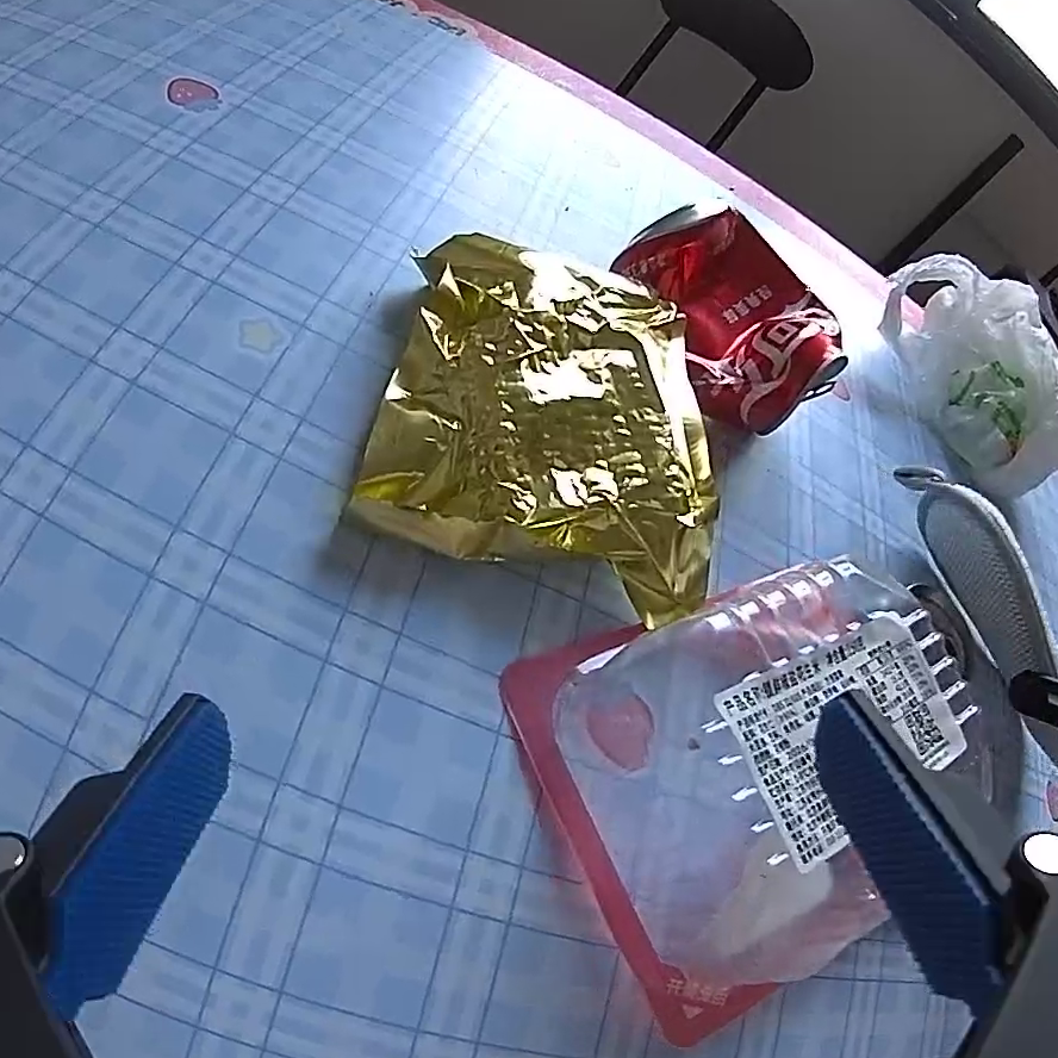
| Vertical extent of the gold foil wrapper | 3 cm |
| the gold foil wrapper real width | 11 cm |
